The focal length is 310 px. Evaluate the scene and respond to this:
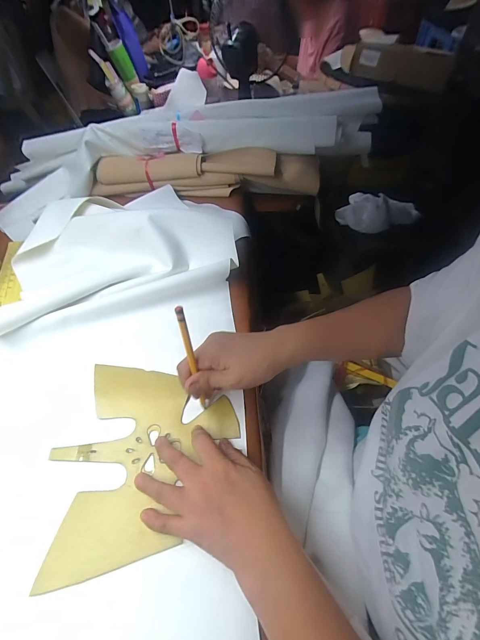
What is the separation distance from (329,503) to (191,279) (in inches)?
14.15

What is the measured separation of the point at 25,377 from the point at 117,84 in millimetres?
1262

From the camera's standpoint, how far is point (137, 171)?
69.7 cm

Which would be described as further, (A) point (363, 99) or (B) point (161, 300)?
(A) point (363, 99)

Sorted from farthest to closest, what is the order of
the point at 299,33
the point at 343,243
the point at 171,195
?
1. the point at 299,33
2. the point at 343,243
3. the point at 171,195

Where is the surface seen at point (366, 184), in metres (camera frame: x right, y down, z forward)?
(0.370, -0.398, 0.910)

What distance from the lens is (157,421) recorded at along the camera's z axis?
1.253ft

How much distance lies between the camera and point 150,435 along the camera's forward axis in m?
0.372

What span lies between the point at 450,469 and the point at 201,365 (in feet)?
0.761

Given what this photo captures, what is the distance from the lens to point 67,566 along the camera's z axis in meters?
0.293

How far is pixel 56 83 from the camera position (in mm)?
1513

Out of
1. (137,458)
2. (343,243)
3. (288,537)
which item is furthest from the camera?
(343,243)

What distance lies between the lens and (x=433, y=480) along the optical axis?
0.727 feet

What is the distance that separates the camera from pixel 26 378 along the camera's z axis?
17.55 inches

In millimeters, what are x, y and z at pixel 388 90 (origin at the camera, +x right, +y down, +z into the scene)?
(347, -536, 723)

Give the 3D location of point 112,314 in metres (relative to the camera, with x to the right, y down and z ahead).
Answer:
(-0.198, -0.008, 0.482)

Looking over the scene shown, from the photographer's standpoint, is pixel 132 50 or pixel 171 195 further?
pixel 132 50

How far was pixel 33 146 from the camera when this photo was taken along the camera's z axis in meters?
0.762

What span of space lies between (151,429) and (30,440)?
178 millimetres

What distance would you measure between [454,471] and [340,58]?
119.1 cm

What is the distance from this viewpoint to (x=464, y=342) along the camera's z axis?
23.7cm

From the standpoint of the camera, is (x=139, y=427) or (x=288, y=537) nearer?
(x=288, y=537)

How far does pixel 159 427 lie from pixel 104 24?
146.7 centimetres
